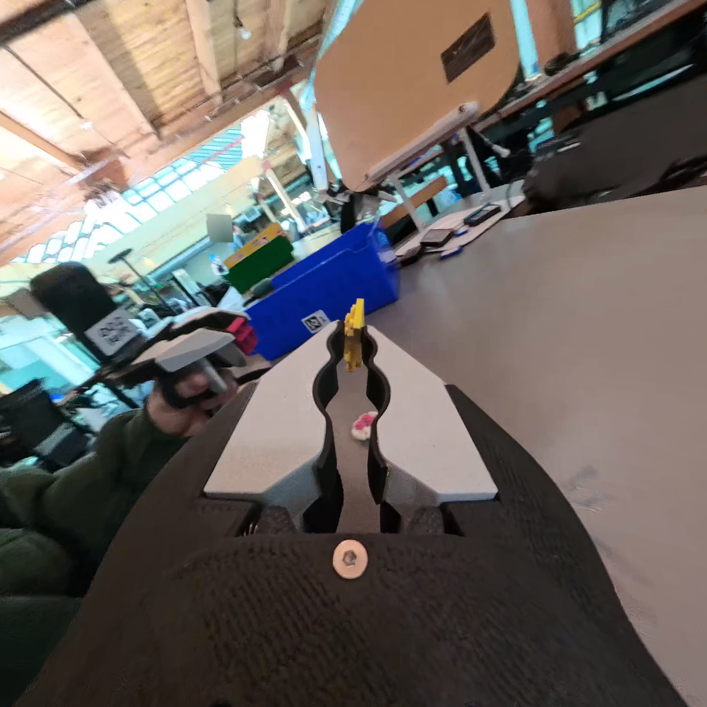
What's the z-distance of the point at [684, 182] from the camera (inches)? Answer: 12.3 in
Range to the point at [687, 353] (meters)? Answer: 0.161 m
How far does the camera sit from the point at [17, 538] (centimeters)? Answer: 25.0 cm
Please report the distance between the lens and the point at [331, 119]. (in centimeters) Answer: 58.3 cm
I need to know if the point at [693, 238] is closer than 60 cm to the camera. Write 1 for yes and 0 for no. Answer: 1
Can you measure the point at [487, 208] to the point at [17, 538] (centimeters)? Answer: 71.8 cm
